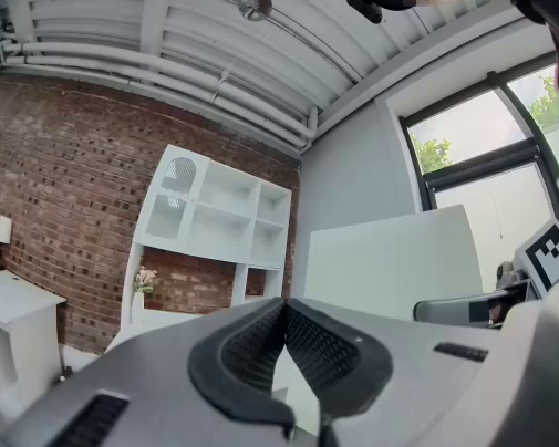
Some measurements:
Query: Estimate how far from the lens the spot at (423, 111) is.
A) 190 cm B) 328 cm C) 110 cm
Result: C
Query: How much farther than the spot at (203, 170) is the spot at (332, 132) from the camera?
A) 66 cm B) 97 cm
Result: A
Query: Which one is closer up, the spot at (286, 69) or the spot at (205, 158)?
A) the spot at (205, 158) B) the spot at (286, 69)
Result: A
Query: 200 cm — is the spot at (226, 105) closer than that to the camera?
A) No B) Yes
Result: B
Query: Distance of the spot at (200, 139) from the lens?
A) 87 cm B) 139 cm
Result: B
